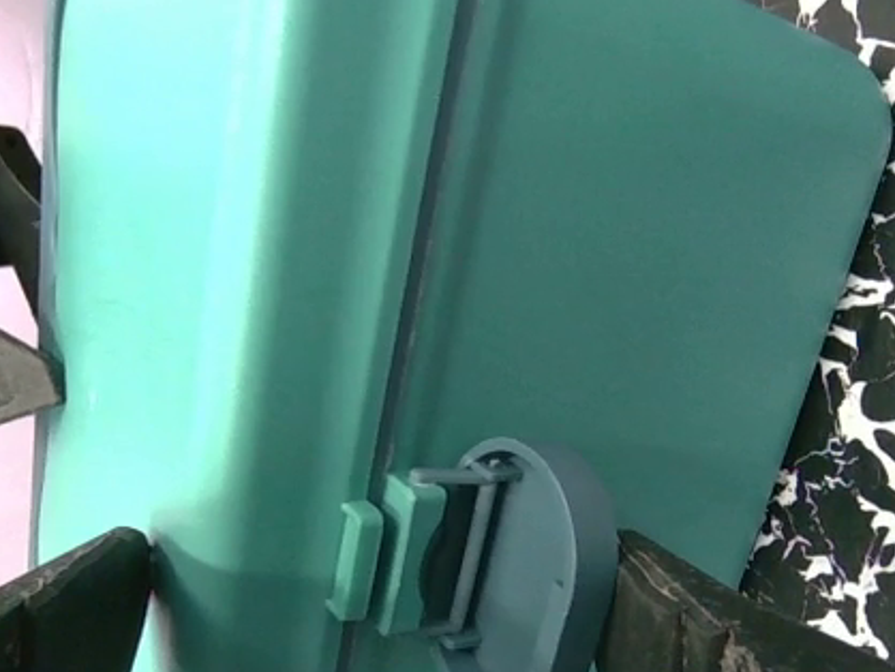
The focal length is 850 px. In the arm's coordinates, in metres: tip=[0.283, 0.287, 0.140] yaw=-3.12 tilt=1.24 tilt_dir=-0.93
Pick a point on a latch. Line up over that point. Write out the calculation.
Latch: pixel (444, 548)
Spot straight below the gripper: (366, 543)
Gap right in the image ≈ 0.016 m
Gap up in the image ≈ 0.000 m
Image right, in the arm's axes = (cos(yaw), sin(yaw)) = (cos(-3.12), sin(-3.12)) = (-1.000, -0.022)
Image up, in the arm's axes = (-sin(yaw), cos(yaw)) = (0.022, -1.000)
Move = gap right × image right + gap up × image up = 0.016 × (-1.000, -0.022) + 0.000 × (0.022, -1.000) = (-0.016, 0.000) m
New position = tip + move = (0.283, 0.287) + (-0.016, 0.000) = (0.267, 0.287) m
Distance to move = √((-0.016)² + 0.000²) = 0.016 m
Lined up before the move (within 0.02 m)? 0.016 < 0.02, so yes
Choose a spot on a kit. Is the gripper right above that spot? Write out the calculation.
Kit: pixel (647, 208)
Spot straight below the gripper: (366, 543)
Gap right in the image ≈ 0.026 m
Gap up in the image ≈ 0.059 m
Image right, in the arm's axes = (cos(yaw), sin(yaw)) = (cos(-3.12), sin(-3.12)) = (-1.000, -0.022)
Image up, in the arm's axes = (-sin(yaw), cos(yaw)) = (0.022, -1.000)
Move = gap right × image right + gap up × image up = 0.026 × (-1.000, -0.022) + 0.059 × (0.022, -1.000) = (-0.025, -0.060) m
New position = tip + move = (0.283, 0.287) + (-0.025, -0.060) = (0.258, 0.227) m
Distance to move = √((-0.025)² + (-0.060)²) = 0.065 m
Lined up (within 0.02 m)? 0.065 ≥ 0.02, so no
